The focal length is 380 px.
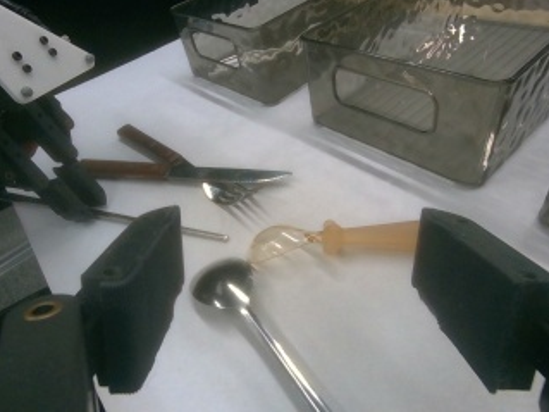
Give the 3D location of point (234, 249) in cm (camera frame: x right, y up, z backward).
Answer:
(-2.6, -2.8, -24.8)

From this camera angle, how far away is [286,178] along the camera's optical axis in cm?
28.9

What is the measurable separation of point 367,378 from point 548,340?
12.3 centimetres

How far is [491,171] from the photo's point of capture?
24.6cm

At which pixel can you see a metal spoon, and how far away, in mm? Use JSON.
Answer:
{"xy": [233, 292], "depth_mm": 212}

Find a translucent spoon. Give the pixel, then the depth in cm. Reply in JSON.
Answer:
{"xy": [331, 237], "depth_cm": 22.1}

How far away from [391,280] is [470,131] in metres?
0.099

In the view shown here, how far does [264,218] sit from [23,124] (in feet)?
0.600

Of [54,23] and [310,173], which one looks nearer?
[310,173]

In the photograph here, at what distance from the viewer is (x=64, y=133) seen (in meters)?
0.278

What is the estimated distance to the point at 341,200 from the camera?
10.32 inches

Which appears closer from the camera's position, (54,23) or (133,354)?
(133,354)

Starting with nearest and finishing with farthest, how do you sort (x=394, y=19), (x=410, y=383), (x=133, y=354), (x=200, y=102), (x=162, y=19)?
(x=133, y=354) → (x=410, y=383) → (x=394, y=19) → (x=200, y=102) → (x=162, y=19)

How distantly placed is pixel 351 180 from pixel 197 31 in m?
0.240

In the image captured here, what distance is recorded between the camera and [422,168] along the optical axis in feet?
0.886

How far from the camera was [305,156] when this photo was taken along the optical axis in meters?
0.304

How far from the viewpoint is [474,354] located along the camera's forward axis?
3.16 inches

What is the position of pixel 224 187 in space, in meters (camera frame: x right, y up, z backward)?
(-0.039, 0.015, -0.290)

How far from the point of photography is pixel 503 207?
0.234 m
